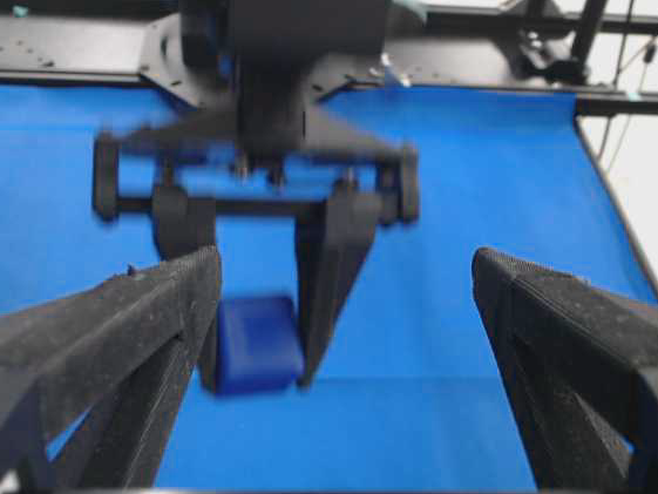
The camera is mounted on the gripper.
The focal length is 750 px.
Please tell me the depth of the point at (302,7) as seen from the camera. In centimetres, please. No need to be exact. 24
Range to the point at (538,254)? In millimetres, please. 587
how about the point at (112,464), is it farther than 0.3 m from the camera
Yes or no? No.
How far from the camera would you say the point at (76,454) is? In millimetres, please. 127
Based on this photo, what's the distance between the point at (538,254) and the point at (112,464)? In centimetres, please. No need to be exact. 50
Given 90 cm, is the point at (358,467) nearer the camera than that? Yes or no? Yes.
